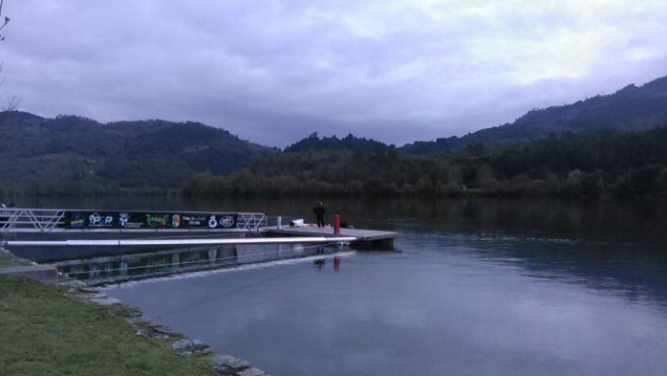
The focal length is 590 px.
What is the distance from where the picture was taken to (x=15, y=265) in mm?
16247

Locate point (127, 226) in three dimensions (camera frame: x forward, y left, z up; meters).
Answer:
(28.93, 10.22, -1.90)

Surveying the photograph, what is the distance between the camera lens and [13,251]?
25824 mm

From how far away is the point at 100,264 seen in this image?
882 inches

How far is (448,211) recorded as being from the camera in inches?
2387

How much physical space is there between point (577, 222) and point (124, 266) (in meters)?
35.0

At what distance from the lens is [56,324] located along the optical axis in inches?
371

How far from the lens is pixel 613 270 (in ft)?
70.7

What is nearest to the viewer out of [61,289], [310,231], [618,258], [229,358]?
[229,358]

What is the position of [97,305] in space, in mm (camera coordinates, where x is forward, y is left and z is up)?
(11755, 4748, -2370)

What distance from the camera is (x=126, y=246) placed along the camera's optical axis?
93.4 ft

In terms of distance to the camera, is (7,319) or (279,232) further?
(279,232)

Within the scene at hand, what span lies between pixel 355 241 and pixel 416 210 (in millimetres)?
35720

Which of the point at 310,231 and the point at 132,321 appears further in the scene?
the point at 310,231

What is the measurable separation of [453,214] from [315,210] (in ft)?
79.1

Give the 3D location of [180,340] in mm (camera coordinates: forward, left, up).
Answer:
(9879, 2592, -2568)

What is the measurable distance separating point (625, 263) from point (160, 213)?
69.2 feet

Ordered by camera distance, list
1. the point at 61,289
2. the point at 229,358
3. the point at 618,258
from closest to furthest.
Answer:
the point at 229,358, the point at 61,289, the point at 618,258

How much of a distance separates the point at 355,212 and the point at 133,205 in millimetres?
35530

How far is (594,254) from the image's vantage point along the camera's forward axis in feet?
85.5

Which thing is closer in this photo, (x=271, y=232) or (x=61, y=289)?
(x=61, y=289)

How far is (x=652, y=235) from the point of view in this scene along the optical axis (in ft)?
111

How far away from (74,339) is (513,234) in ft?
97.6
